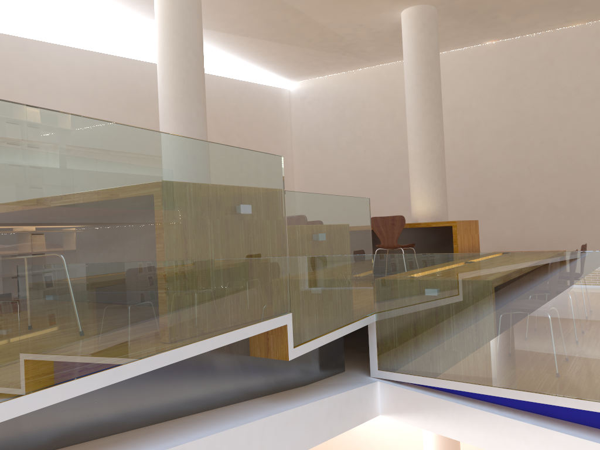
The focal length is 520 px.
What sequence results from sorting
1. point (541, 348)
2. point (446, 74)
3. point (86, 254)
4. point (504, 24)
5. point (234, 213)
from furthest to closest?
1. point (446, 74)
2. point (504, 24)
3. point (541, 348)
4. point (234, 213)
5. point (86, 254)

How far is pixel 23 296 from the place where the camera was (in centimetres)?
136

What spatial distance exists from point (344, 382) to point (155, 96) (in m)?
4.85

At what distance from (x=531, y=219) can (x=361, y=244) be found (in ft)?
15.2

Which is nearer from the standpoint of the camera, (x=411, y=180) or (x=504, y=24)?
(x=411, y=180)

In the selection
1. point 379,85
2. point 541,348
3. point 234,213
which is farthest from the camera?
point 379,85

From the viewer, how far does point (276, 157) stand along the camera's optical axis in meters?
2.50

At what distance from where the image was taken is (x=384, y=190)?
8.27 metres

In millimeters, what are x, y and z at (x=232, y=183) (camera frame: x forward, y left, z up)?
(2180, 281, 173)

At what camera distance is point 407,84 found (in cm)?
622

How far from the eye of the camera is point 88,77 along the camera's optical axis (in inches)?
233

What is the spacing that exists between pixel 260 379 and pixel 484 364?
1313mm

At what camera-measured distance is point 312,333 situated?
2.71m

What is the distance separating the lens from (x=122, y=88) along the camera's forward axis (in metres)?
6.30

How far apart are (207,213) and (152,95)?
5.16m

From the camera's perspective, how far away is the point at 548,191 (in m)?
6.93

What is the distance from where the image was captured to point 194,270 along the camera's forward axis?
1.95m

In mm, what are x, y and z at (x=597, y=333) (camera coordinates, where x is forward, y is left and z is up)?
(2646, -1517, -553)

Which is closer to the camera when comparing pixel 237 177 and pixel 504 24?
pixel 237 177

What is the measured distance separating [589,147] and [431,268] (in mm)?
4681

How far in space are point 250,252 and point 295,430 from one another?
89 cm

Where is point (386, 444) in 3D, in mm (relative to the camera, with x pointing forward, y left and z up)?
(8302, -1381, -3506)

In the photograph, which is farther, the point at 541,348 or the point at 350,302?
the point at 350,302
